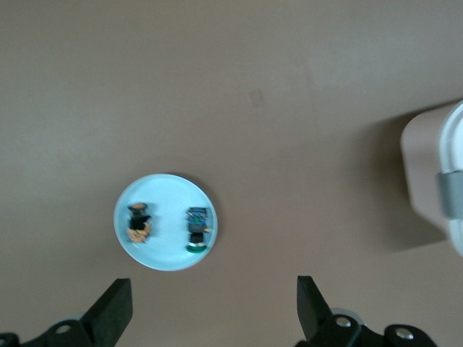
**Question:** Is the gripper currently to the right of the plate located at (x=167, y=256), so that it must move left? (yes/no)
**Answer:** Yes

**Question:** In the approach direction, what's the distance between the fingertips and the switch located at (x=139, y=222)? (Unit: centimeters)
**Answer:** 32.7

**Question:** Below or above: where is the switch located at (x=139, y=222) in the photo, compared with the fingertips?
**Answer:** Above

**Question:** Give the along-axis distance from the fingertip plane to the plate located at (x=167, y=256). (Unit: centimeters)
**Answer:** 36.1

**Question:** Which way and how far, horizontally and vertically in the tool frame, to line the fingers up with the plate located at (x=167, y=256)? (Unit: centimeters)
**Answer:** left 11.7 / down 12.4

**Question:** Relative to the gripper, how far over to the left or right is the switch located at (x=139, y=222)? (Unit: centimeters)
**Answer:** left 15.7

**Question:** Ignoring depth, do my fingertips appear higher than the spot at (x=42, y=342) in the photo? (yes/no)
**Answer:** Yes

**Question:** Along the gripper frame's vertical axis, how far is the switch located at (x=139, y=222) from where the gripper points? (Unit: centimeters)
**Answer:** down 4.7

